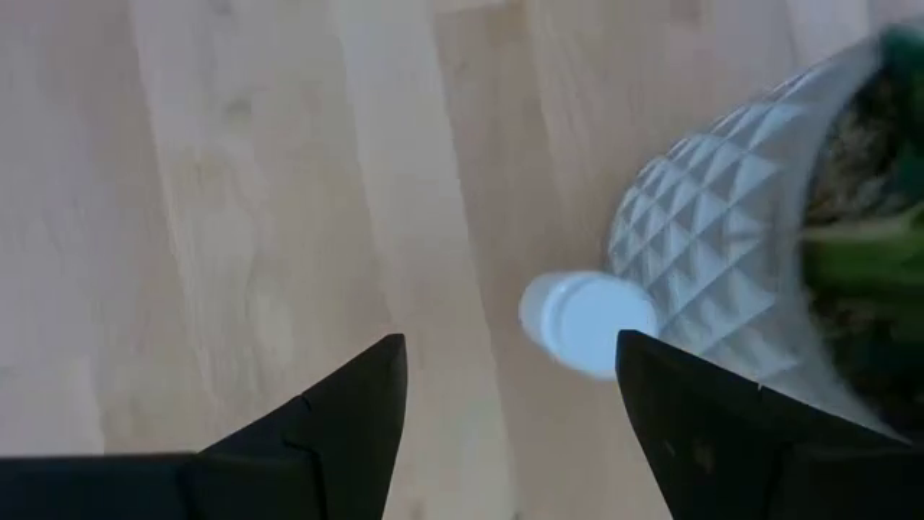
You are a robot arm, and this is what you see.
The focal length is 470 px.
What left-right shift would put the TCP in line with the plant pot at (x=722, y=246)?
2.6 inches to the right

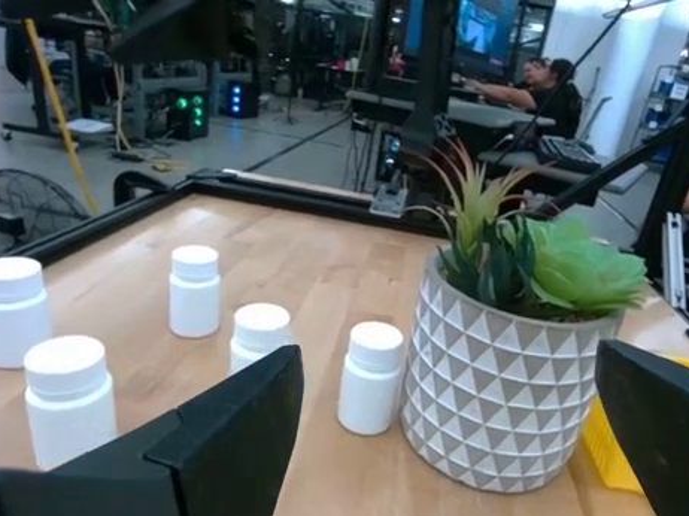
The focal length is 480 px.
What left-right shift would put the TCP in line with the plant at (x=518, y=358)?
2.1 inches to the right

